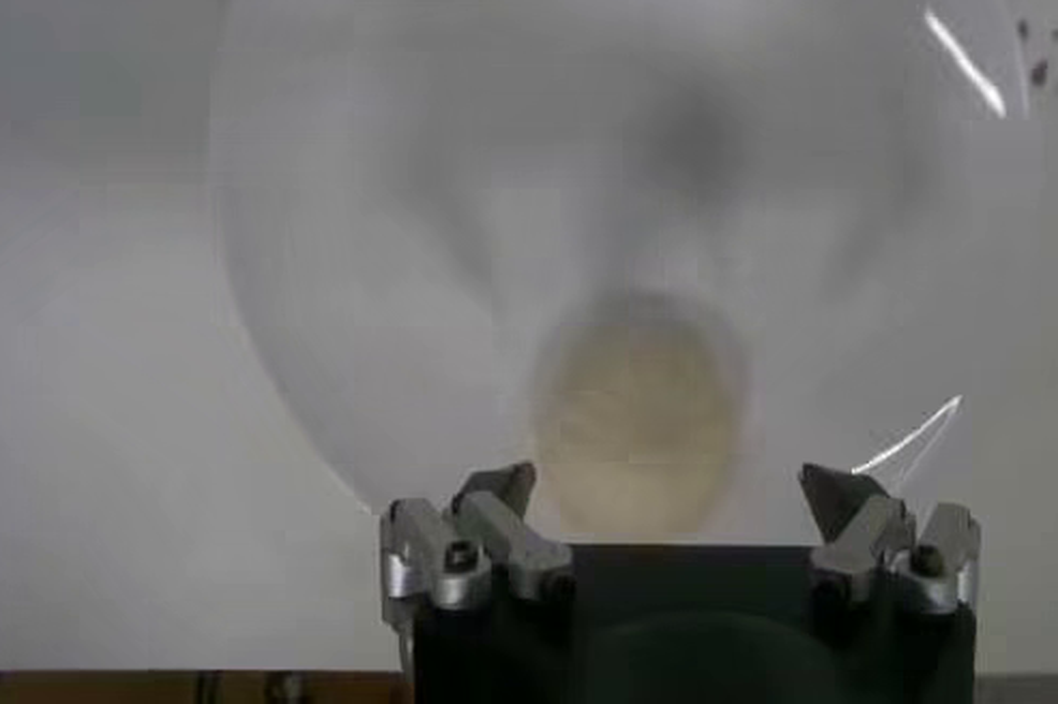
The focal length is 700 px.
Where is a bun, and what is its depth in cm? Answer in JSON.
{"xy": [634, 408], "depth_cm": 29.7}
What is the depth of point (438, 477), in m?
0.282
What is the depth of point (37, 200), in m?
0.252
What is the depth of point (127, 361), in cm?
26.4
